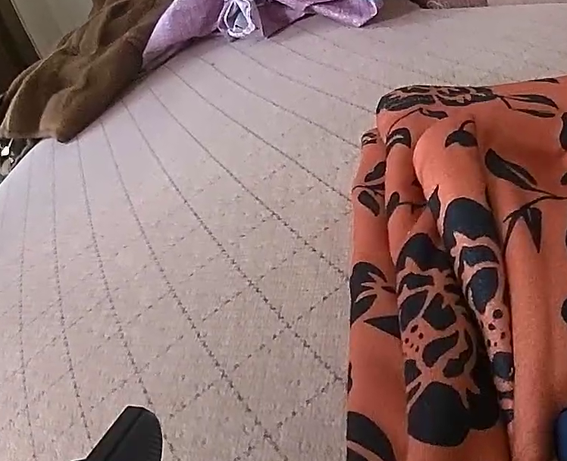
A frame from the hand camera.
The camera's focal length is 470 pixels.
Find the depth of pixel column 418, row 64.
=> 35.5 cm from the camera.
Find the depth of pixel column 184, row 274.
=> 23.8 cm from the camera.
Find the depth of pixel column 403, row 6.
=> 51.4 cm from the camera.
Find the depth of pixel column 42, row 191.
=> 43.1 cm from the camera.
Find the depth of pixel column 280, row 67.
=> 43.4 cm from the camera.
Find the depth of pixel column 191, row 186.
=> 31.0 cm from the camera.
